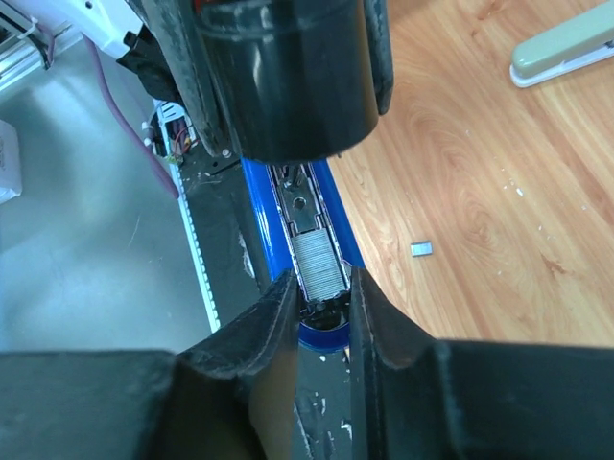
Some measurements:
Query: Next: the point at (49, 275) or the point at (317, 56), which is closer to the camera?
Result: the point at (317, 56)
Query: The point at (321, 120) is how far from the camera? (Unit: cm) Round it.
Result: 7 cm
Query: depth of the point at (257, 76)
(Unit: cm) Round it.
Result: 6 cm
